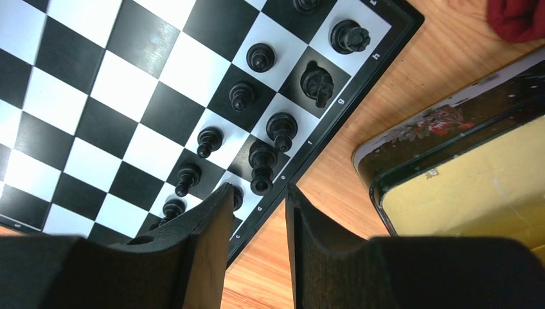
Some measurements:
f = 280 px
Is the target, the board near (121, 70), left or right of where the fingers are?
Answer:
left
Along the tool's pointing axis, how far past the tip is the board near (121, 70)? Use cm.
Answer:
5.8
